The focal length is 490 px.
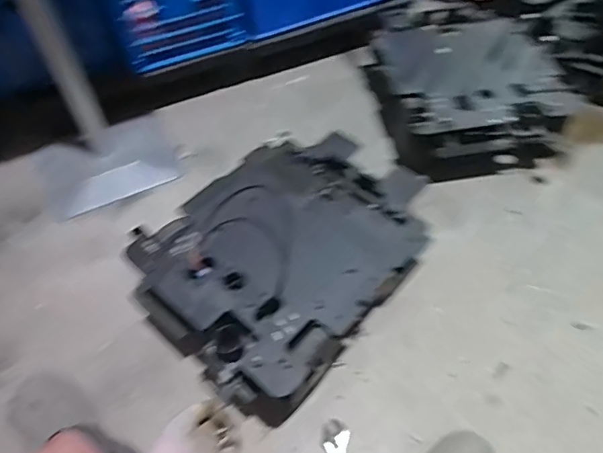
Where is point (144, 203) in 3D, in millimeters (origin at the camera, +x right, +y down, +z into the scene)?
(-390, -56, 1223)

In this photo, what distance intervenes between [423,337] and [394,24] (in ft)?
3.07

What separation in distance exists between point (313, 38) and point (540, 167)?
74.7 centimetres

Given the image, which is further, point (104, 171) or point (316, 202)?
point (104, 171)

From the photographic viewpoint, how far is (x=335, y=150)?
1.12 meters

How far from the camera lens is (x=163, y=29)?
1274 millimetres

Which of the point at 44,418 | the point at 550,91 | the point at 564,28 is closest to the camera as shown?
the point at 44,418

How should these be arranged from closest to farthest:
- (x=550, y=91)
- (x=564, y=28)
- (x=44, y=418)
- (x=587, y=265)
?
1. (x=44, y=418)
2. (x=587, y=265)
3. (x=550, y=91)
4. (x=564, y=28)

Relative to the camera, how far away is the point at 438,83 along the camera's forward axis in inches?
49.88

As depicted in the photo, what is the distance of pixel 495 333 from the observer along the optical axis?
998 mm

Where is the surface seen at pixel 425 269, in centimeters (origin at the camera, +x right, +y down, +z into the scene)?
(26.9, 9.4, 106.5)

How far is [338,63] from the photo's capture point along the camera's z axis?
1552mm

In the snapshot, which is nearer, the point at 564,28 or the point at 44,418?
the point at 44,418

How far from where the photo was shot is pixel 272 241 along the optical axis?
0.94m

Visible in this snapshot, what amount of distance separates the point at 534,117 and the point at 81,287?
1.11 meters

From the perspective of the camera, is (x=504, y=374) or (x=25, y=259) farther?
(x=25, y=259)

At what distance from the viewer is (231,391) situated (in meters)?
0.84

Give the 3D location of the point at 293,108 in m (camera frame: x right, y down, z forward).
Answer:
(-0.025, -0.357, 1.490)

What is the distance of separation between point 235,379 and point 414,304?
0.41 metres

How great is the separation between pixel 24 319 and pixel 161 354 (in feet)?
1.01

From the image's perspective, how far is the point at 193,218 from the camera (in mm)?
1003

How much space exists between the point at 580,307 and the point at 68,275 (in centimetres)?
110.1

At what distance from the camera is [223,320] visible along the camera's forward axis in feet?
2.79
